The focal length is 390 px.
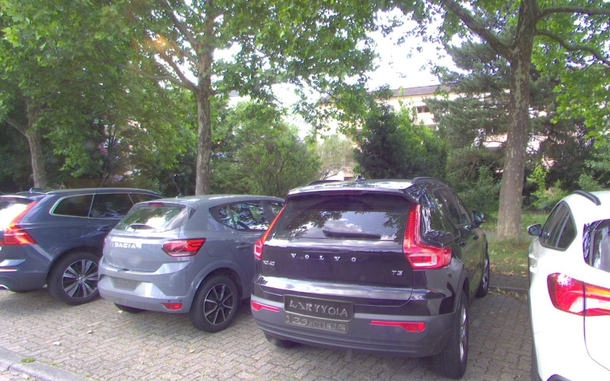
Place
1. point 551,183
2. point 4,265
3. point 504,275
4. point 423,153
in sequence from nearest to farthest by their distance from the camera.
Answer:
point 4,265, point 504,275, point 423,153, point 551,183

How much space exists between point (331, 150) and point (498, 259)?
24601mm

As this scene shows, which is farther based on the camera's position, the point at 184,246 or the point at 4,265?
the point at 4,265

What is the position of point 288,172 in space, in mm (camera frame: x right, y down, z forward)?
(-825, -940, 21024)

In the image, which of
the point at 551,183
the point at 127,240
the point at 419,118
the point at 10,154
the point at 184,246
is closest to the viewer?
the point at 184,246

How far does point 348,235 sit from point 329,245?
0.16 metres

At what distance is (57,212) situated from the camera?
588cm

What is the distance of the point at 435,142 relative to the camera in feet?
48.7

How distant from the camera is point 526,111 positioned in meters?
8.11

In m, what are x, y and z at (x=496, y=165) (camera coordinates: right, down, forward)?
(12.82, -1.62, 25.34)

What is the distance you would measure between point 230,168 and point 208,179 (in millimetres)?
22704

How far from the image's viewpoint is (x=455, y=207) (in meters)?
3.91

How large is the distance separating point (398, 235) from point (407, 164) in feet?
42.5

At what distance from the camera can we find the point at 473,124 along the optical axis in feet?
72.5

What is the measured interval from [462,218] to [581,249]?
1.80 m

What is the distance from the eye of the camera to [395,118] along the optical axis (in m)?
15.4

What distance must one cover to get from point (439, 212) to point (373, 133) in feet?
42.1

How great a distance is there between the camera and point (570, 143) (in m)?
24.8

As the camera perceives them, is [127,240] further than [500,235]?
No

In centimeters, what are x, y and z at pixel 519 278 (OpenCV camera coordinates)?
(354, 140, 618)

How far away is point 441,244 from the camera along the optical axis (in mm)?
2773

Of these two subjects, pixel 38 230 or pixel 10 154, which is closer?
pixel 38 230

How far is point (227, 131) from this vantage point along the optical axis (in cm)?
3662
